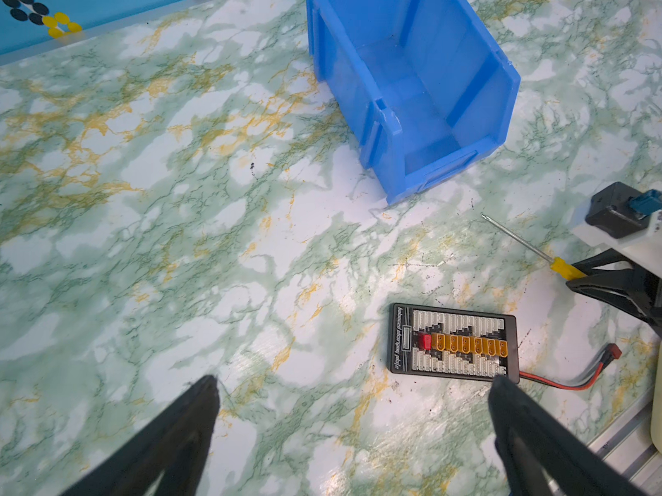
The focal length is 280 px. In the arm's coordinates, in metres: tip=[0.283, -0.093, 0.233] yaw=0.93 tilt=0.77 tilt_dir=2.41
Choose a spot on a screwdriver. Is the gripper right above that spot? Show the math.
Screwdriver: at (566, 269)
Going straight down, the gripper lands at: (329, 343)
Error right in the picture ~ 0.271 m
Error up in the picture ~ 0.073 m
Picture right, in the arm's axes = (cos(yaw), sin(yaw)) = (cos(0.93), sin(0.93)) = (0.598, 0.802)
Picture up, in the arm's axes = (-sin(yaw), cos(yaw)) = (-0.802, 0.598)
Move = error right * picture right + error up * picture up = 0.271 * (0.598, 0.802) + 0.073 * (-0.802, 0.598) = (0.104, 0.261) m
New position = tip + move = (0.283, -0.093) + (0.104, 0.261) = (0.387, 0.168) m
Distance to move = sqrt(0.104**2 + 0.261**2) = 0.281 m
Lined up (within 0.02 m)? 0.281 >= 0.02, so no
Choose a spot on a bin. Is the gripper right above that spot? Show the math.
Bin: at (414, 98)
Going straight down, the gripper lands at: (329, 343)
Error right in the picture ~ 0.113 m
Error up in the picture ~ 0.300 m
Picture right, in the arm's axes = (cos(yaw), sin(yaw)) = (cos(0.93), sin(0.93)) = (0.598, 0.802)
Picture up, in the arm's axes = (-sin(yaw), cos(yaw)) = (-0.802, 0.598)
Move = error right * picture right + error up * picture up = 0.113 * (0.598, 0.802) + 0.300 * (-0.802, 0.598) = (-0.173, 0.270) m
New position = tip + move = (0.283, -0.093) + (-0.173, 0.270) = (0.110, 0.177) m
Distance to move = sqrt((-0.173)**2 + 0.270**2) = 0.321 m
Lined up (within 0.02 m)? 0.321 >= 0.02, so no
